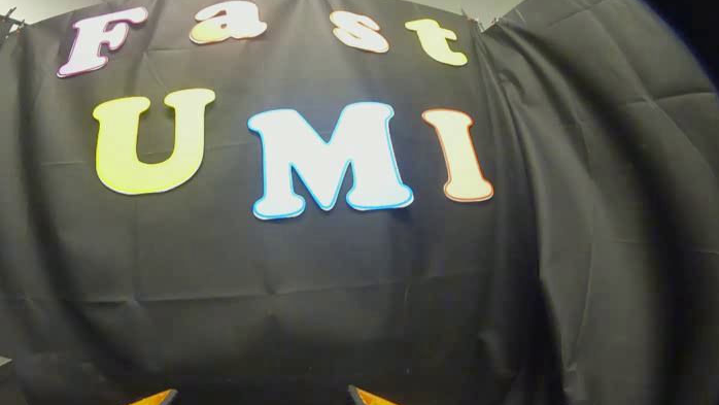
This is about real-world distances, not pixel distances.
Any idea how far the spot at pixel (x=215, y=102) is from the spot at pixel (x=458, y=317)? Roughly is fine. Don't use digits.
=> eighty-seven centimetres
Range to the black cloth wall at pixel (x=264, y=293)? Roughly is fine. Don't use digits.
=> sixty-eight centimetres
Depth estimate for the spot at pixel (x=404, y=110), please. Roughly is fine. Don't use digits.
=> eighty-eight centimetres
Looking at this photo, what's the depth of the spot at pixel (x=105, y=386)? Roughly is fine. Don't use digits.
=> fifty-two centimetres
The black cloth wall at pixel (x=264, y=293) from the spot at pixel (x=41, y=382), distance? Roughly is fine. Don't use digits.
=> sixty-eight centimetres
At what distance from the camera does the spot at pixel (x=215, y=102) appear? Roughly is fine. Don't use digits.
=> seventy-eight centimetres
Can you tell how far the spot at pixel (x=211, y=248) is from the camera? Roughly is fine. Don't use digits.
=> sixty-eight centimetres
